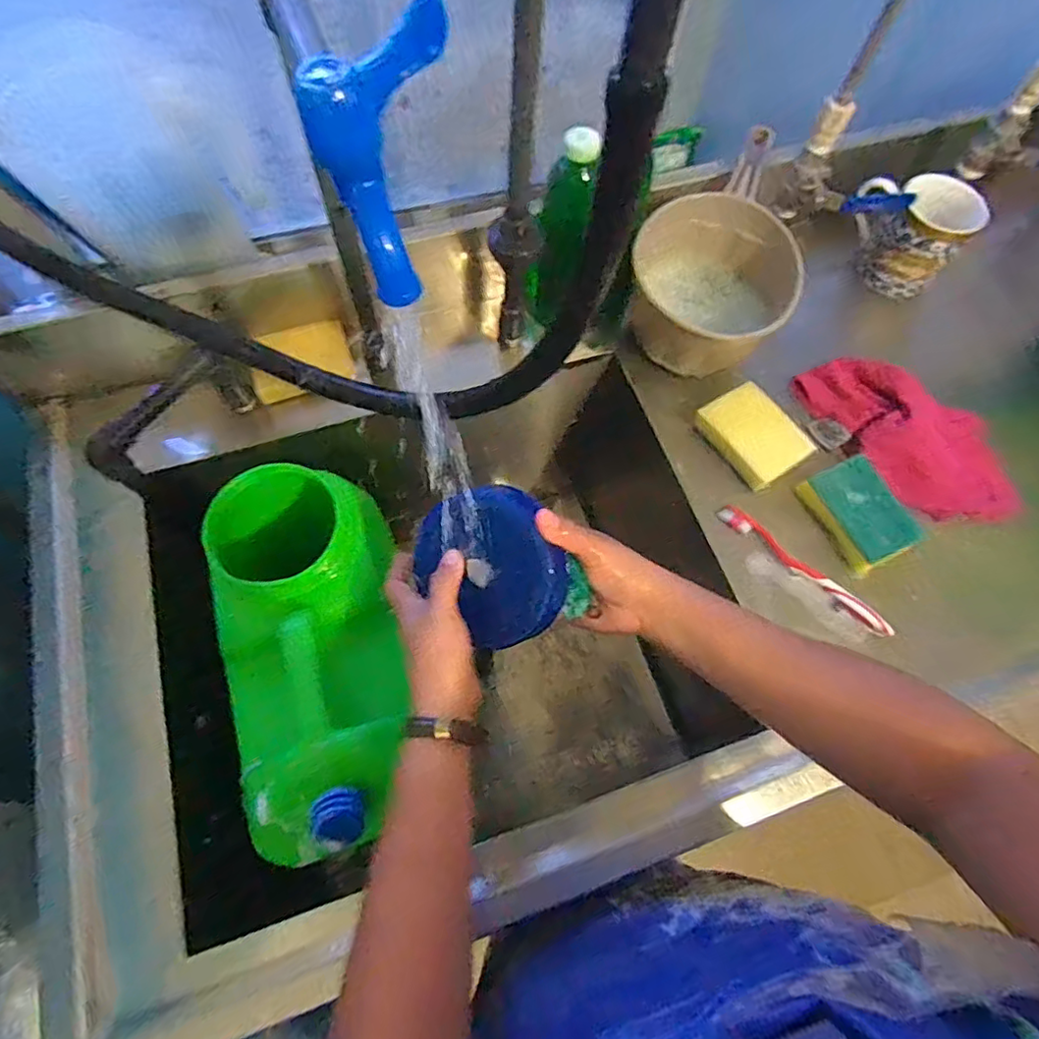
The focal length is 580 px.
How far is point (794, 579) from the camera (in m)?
0.56
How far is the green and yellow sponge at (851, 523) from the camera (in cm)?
57.6
